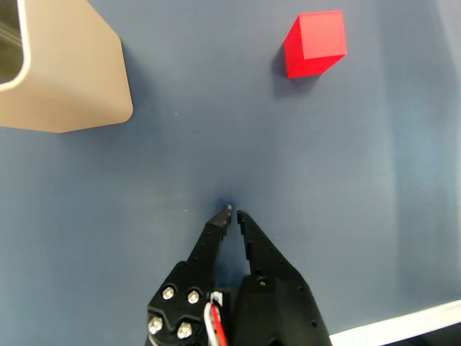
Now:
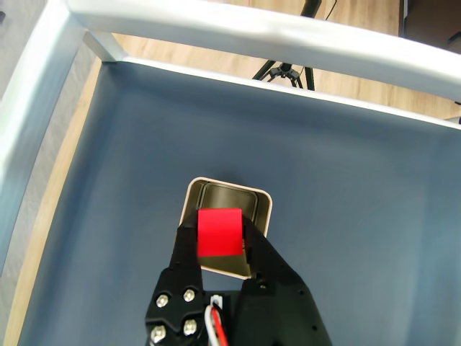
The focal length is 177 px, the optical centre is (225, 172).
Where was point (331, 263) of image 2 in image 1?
[260, 108]
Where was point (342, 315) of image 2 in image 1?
[295, 170]
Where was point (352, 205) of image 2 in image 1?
[265, 14]
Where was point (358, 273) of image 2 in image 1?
[300, 108]
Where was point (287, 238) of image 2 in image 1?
[188, 96]
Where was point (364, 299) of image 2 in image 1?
[319, 139]
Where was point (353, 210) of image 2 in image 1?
[268, 20]
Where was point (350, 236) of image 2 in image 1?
[275, 61]
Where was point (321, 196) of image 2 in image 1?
[216, 16]
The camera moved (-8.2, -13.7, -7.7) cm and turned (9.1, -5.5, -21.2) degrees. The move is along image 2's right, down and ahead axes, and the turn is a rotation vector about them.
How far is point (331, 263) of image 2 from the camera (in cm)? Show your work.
Same point in image 1: (260, 108)
Lens distortion: small
Without the rotation = (260, 108) rotated by (-9.1, 5.5, 21.2) degrees = (292, 156)
Parallax in y = 156 − 263 = -107 px
Pixels from centre = 156 − 172 = -16 px
Depth = (focal length × move down − pixels from centre × move ahead) / parallax = (177 × (-13.7) − (-16) × (-7.7)) / (-107) = (-2424.9 − 123.2) / (-107) = -2548.1 / (-107) = 23.8 cm
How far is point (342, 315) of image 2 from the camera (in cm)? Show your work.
Same point in image 1: (295, 170)
Lens distortion: small
Without the rotation = (295, 170) rotated by (-9.1, 5.5, 21.2) degrees = (307, 229)
Parallax in y = 229 − 315 = -86 px
Pixels from centre = 229 − 172 = 57 px
Depth = (focal length × move down − pixels from centre × move ahead) / parallax = (177 × (-13.7) − 57 × (-7.7)) / (-86) = (-2424.9 − (-438.9)) / (-86) = -1986 / (-86) = 23.1 cm
